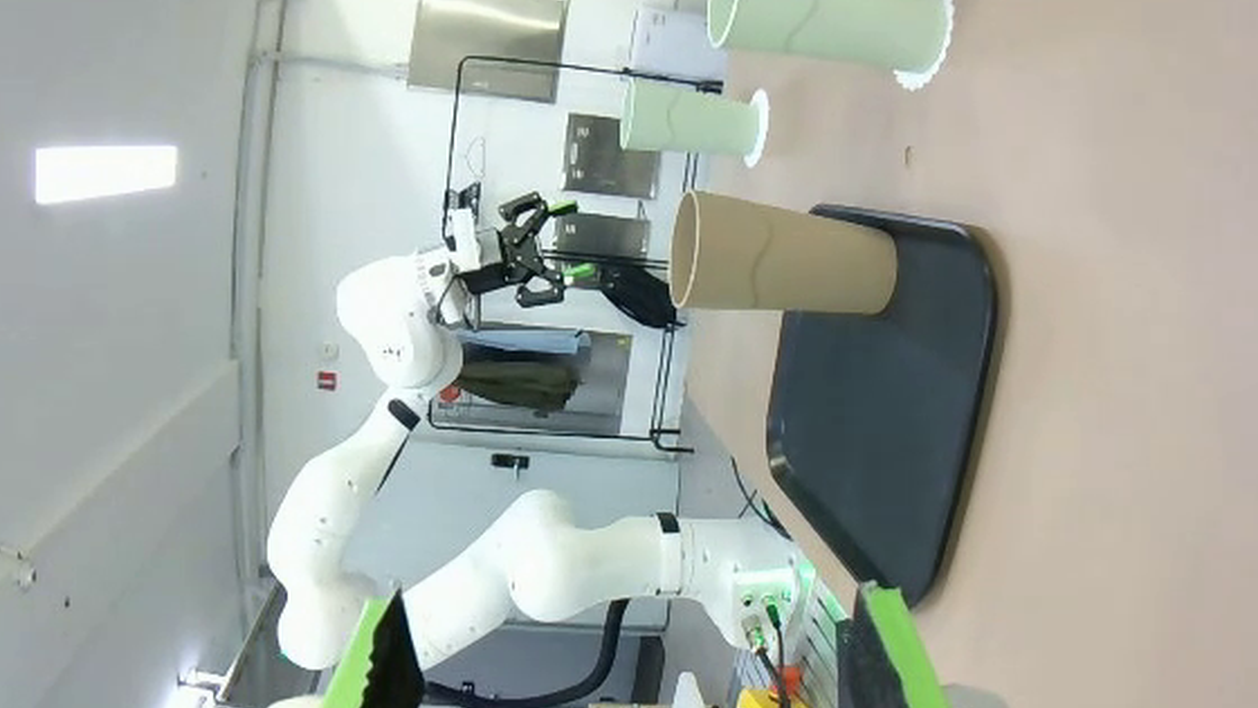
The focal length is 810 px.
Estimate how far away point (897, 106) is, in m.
0.583
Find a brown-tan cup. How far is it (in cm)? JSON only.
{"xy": [742, 255], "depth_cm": 54.6}
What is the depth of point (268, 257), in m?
4.185
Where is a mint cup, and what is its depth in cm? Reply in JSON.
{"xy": [782, 1], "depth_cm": 48.2}
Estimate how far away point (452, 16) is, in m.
3.921
